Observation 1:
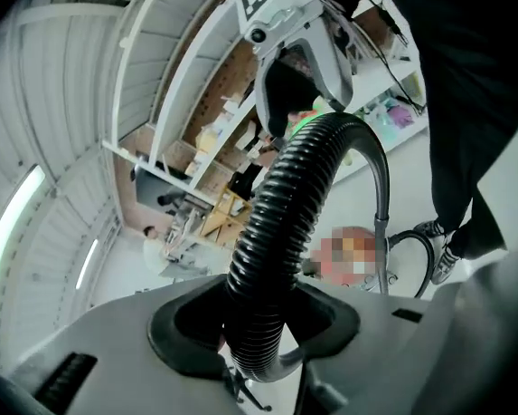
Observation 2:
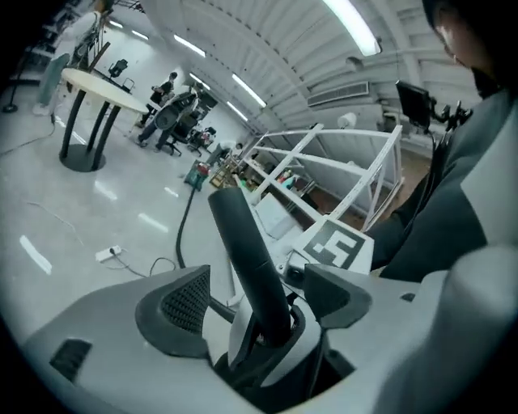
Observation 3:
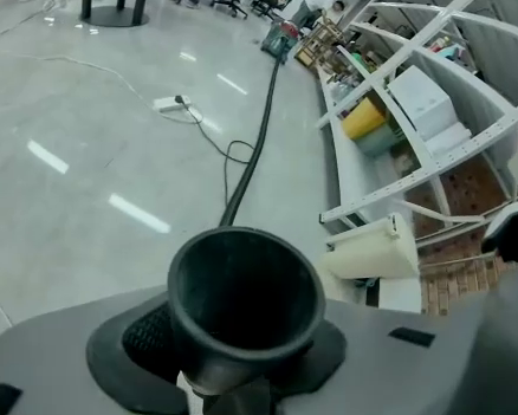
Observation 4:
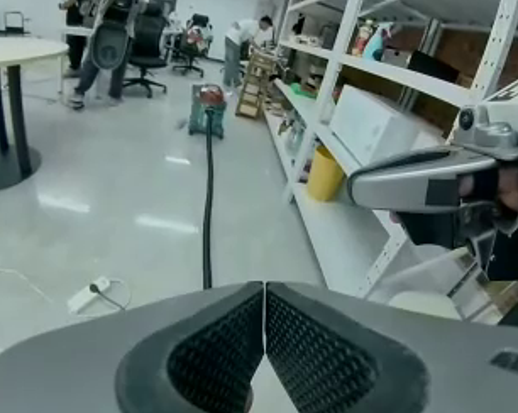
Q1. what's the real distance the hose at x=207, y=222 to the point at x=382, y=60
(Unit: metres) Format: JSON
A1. {"answer_m": 1.19}

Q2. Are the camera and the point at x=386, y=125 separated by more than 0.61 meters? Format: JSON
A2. {"answer": true}

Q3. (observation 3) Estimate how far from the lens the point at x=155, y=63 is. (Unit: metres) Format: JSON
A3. {"answer_m": 0.72}

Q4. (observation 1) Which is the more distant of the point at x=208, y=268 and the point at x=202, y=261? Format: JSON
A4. {"answer": "point at x=202, y=261"}

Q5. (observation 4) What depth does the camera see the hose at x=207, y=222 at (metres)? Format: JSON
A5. {"answer_m": 1.43}

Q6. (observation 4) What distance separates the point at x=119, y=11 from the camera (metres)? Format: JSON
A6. {"answer_m": 1.87}

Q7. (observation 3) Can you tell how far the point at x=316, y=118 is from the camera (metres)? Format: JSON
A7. {"answer_m": 1.61}

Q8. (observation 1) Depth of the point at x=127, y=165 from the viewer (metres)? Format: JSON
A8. {"answer_m": 1.84}

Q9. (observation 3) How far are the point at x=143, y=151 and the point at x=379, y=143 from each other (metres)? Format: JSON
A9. {"answer_m": 1.64}

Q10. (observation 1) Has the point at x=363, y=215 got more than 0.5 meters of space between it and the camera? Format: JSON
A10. {"answer": true}

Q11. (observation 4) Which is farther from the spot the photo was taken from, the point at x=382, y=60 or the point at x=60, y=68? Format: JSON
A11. {"answer": "point at x=60, y=68"}

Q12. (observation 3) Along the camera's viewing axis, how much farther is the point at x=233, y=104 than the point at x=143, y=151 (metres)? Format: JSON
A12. {"answer_m": 0.41}

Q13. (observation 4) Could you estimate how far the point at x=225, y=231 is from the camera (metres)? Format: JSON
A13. {"answer_m": 1.46}

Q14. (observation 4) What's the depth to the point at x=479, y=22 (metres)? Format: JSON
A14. {"answer_m": 0.87}

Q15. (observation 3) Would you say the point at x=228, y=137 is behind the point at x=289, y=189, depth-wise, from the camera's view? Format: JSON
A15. {"answer": false}

